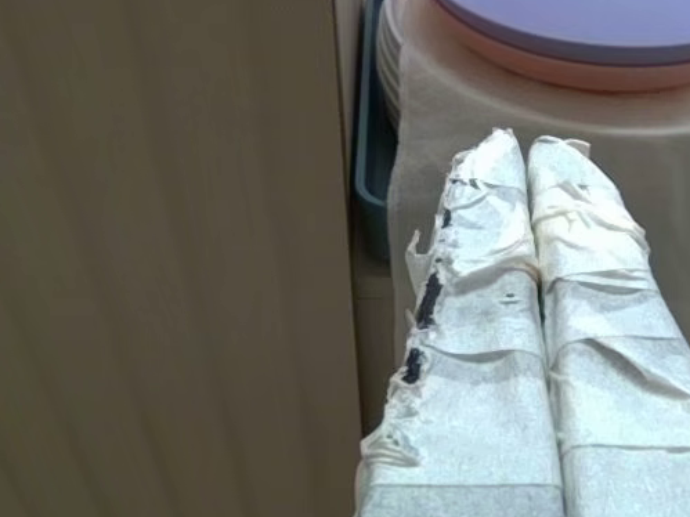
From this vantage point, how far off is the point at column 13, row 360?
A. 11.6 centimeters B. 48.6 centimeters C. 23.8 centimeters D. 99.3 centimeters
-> B
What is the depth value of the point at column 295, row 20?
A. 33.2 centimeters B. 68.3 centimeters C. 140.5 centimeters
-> A
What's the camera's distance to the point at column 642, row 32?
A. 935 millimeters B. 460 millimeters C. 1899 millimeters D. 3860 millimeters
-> B
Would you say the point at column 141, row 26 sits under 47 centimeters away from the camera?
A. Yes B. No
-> A
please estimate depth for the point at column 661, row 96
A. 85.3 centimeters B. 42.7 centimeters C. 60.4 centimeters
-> B
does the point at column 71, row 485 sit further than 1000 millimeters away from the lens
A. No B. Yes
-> A
